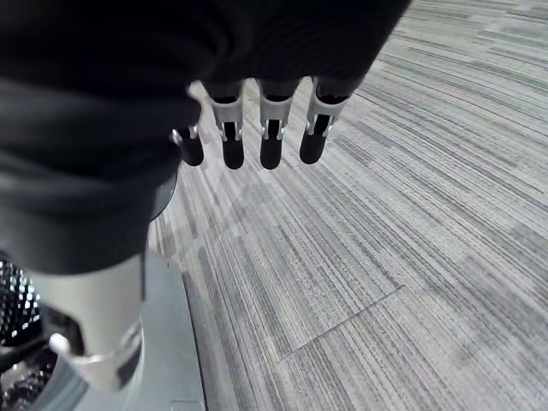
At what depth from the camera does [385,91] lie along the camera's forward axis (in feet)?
2.603

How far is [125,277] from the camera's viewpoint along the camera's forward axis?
8.1cm

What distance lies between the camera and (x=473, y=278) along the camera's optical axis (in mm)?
463

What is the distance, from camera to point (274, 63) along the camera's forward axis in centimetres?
7.3

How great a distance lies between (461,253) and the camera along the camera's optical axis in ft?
1.608

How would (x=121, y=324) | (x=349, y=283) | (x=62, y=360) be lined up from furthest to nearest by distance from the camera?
(x=349, y=283) > (x=62, y=360) > (x=121, y=324)

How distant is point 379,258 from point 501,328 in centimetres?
21.2

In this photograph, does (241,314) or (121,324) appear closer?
(121,324)

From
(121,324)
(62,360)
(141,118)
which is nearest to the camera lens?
(141,118)

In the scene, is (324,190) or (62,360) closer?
(62,360)

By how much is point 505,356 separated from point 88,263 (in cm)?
54.8

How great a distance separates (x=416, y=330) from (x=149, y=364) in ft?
1.577

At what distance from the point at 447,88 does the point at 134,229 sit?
86.8 cm

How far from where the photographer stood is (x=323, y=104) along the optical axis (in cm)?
11.7

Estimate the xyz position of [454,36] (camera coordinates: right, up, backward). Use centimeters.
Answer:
(54.2, 53.9, -77.9)

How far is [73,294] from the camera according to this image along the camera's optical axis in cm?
7.5

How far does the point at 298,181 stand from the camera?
77.9 cm

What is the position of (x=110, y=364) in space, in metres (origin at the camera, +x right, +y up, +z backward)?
(-0.056, -0.051, -0.096)

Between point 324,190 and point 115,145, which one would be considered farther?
point 324,190

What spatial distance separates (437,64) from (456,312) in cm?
68.5

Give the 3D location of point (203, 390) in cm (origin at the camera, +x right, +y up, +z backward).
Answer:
(-14.0, -36.6, -57.9)

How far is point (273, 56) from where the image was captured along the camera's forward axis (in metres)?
0.071

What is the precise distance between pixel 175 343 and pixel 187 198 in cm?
57.0
